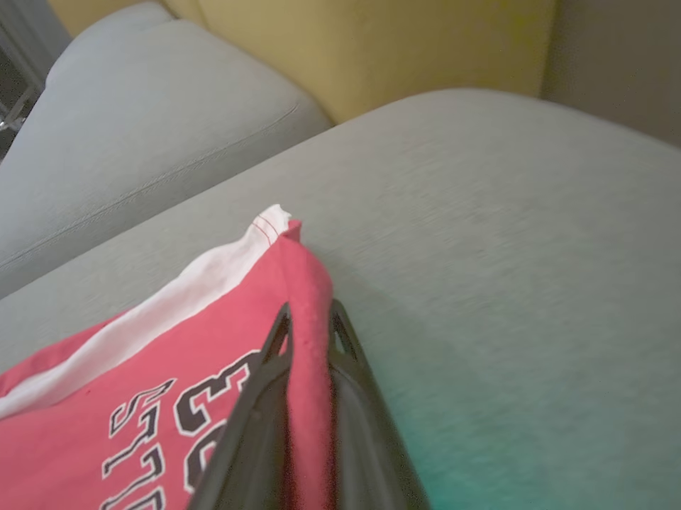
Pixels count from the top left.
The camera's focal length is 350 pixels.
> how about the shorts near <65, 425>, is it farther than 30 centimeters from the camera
No
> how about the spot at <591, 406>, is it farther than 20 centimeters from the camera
No
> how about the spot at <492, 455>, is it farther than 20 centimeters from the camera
No
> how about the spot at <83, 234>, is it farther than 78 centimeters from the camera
No
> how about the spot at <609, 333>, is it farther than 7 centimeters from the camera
Yes
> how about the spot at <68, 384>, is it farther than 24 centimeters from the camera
No
